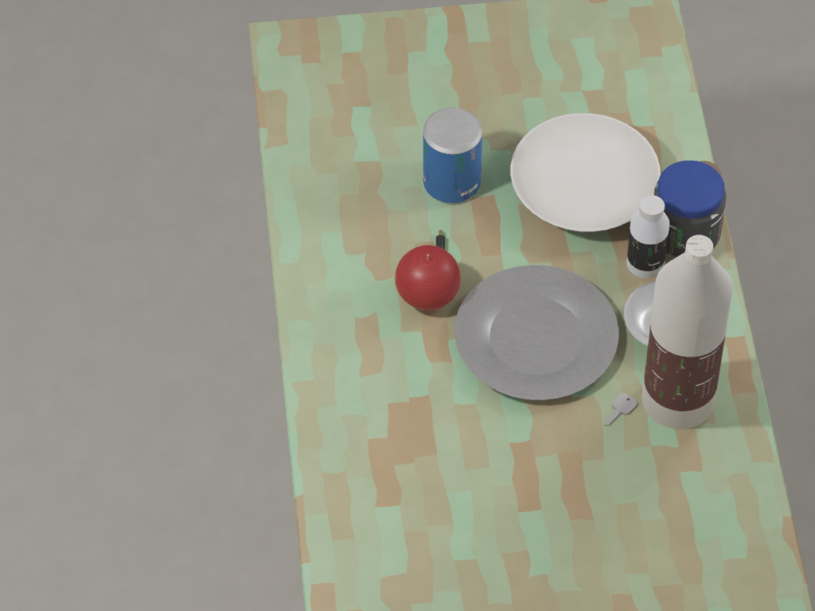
the bottle seen at (648,238) depth estimate	327 cm
closer one (the bowl seen at (584,172), the spot at pixel (111,406))	the bowl seen at (584,172)
the can seen at (452,155) depth	332 cm
the spot at pixel (617,177) depth value	342 cm
